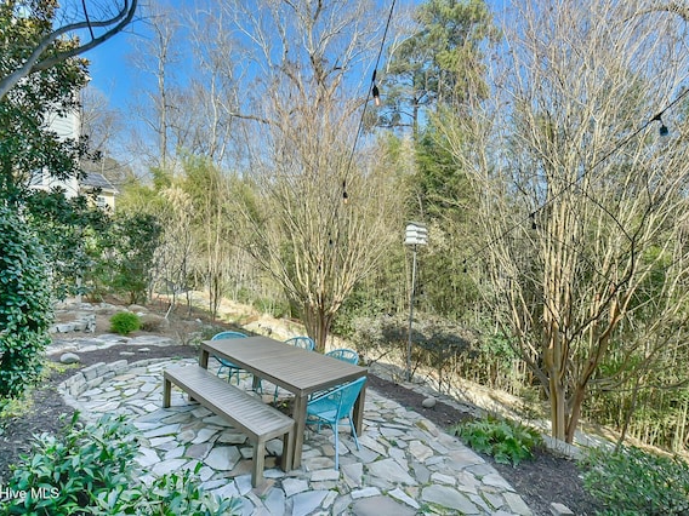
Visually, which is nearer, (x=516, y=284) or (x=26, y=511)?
(x=26, y=511)

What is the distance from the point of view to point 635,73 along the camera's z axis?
2.47 m

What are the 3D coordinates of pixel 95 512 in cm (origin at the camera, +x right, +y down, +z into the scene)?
(-97, 99, 125)

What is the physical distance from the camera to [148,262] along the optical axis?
6.74 metres

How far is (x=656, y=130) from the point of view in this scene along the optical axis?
8.12 ft

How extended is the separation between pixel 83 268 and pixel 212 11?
6.99 metres

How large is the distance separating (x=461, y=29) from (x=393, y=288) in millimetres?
6122

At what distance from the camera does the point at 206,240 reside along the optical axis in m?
7.58

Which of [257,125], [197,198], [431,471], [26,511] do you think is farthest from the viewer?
[197,198]

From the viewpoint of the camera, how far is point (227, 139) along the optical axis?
28.0 ft

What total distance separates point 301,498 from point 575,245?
8.51 feet

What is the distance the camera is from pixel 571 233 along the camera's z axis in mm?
2601

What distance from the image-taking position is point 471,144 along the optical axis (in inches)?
128

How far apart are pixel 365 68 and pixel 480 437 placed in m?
5.90

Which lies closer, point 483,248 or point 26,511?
point 26,511

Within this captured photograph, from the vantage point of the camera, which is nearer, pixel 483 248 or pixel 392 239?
pixel 483 248

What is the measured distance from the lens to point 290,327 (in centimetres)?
723

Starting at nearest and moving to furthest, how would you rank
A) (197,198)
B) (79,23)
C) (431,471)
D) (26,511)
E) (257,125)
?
1. (26,511)
2. (431,471)
3. (79,23)
4. (257,125)
5. (197,198)

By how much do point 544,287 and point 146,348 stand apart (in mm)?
5063

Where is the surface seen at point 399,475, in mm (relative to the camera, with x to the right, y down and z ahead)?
(382, 1516, 2297)

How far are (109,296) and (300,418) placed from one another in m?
8.05

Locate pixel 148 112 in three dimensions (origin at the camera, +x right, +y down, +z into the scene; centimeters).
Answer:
(-697, -520, 1155)

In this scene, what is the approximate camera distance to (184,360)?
4.31m
